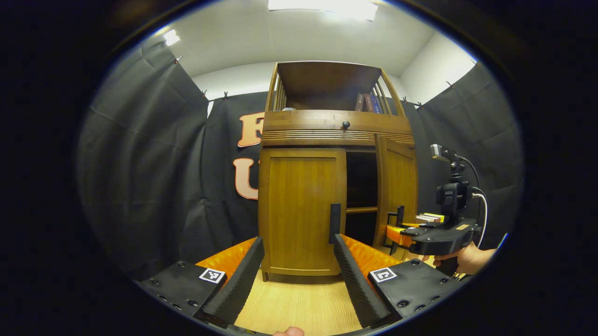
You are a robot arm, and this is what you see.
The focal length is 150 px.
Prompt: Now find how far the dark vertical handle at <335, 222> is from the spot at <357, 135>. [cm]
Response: 33.8 cm

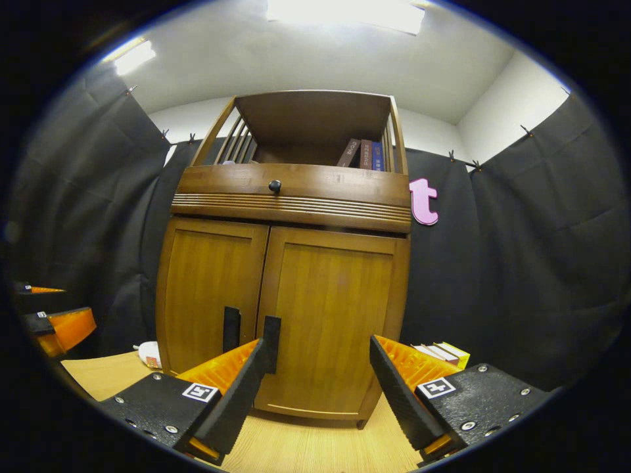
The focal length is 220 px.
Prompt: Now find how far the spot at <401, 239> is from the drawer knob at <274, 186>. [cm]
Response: 28.8 cm

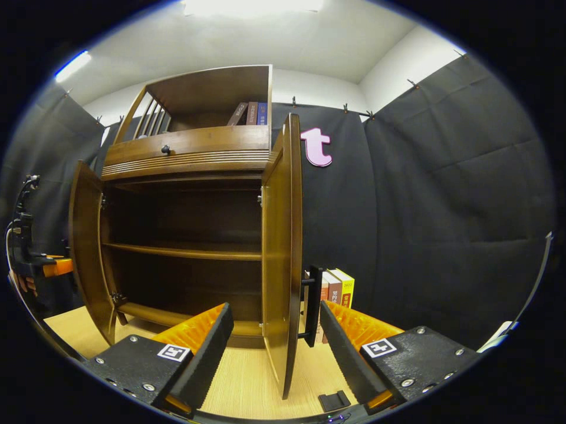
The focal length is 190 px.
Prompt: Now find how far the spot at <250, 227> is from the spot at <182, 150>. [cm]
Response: 46.2 cm

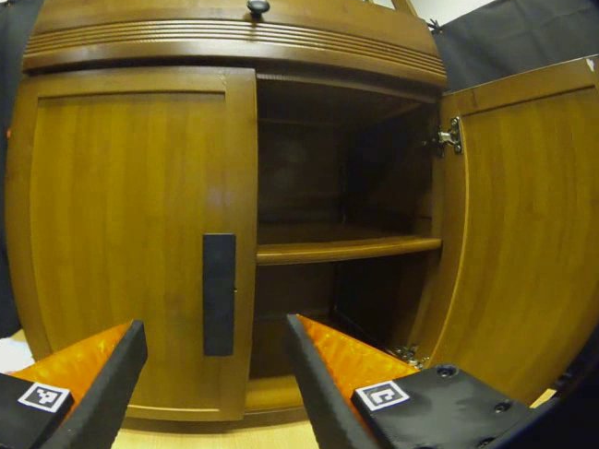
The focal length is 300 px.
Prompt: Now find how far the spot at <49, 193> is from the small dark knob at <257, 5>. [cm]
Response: 34.2 cm

